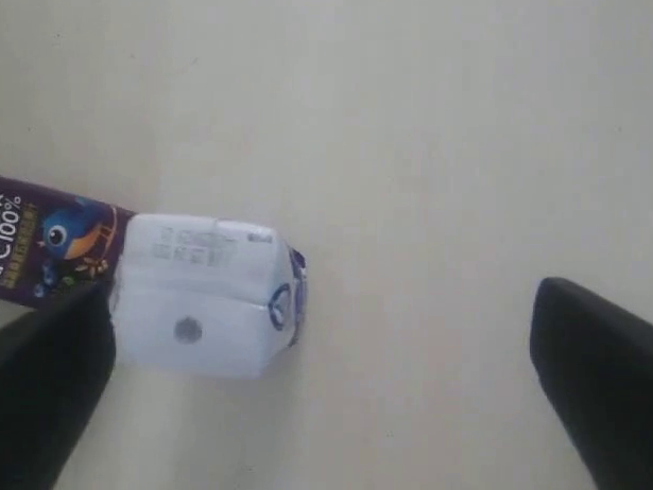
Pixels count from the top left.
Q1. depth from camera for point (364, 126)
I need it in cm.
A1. 25.4 centimetres.

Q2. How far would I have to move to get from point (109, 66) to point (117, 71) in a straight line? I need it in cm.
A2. 0.5 centimetres.

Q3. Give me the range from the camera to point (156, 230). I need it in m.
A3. 0.144 metres.

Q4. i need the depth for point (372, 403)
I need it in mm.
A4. 239 millimetres.

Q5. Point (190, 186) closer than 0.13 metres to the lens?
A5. No.

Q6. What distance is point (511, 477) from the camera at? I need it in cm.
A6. 23.3 centimetres.

